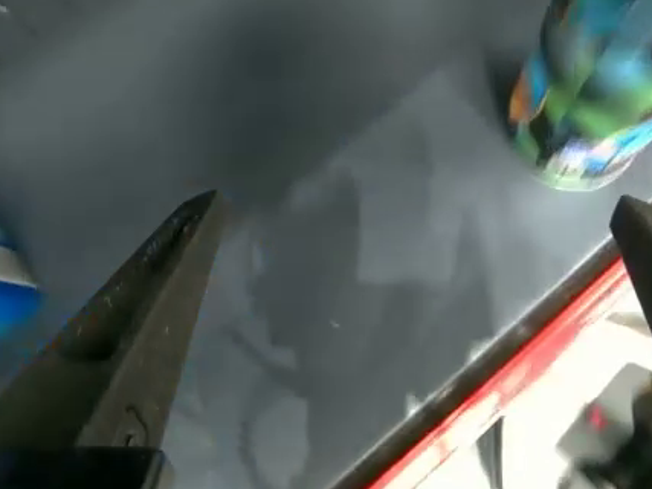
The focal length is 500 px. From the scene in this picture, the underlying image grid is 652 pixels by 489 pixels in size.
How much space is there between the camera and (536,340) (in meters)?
0.217

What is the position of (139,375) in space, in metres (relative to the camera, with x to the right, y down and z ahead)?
(-0.030, 0.021, 0.086)

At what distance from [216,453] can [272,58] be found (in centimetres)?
19.3

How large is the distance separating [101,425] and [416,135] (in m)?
0.202

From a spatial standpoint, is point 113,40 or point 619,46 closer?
point 619,46

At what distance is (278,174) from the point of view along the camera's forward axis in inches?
9.85

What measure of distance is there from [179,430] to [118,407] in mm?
168

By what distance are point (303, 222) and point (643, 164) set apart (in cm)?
16.5

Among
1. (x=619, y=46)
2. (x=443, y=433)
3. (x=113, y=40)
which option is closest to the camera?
(x=619, y=46)

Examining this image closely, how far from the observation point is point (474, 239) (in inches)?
9.00

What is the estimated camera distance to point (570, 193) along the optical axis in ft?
0.739

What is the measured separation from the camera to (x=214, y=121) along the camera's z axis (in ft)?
0.858

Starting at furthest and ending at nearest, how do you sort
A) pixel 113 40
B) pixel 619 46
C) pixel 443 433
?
pixel 113 40 → pixel 443 433 → pixel 619 46

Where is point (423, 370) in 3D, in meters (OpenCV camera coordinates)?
(0.044, 0.056, 0.220)

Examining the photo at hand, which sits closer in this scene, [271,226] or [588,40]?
[588,40]

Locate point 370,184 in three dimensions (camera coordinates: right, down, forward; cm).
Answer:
(2.2, -2.9, 24.2)

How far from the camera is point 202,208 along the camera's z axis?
118 millimetres

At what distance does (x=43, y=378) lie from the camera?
78 millimetres

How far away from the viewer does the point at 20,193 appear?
10.64 inches

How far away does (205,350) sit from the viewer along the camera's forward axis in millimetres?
238

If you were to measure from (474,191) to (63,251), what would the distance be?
203 mm

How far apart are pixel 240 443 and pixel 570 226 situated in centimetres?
17.9
